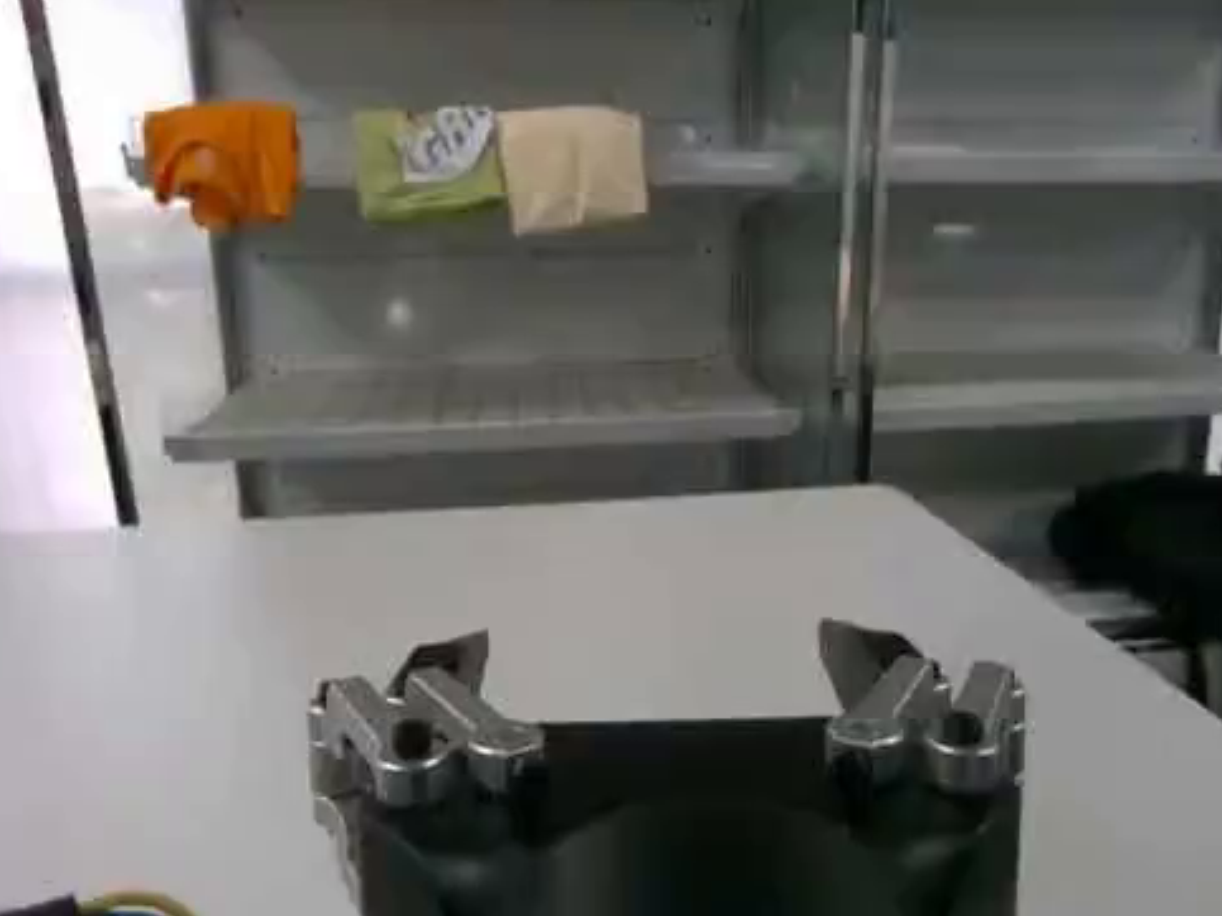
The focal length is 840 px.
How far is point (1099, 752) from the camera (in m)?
0.365
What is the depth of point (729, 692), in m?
0.416
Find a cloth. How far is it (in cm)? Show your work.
Pixel: (221, 145)
Edge pixels: (148, 165), (297, 165)
Apparent size = 297 − 148 = 149 px
True size ≈ 18.4 cm
Depth = focal length × true size / apparent size = 840 × 18.4 / 149 = 103.7 cm
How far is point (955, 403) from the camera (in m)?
1.314
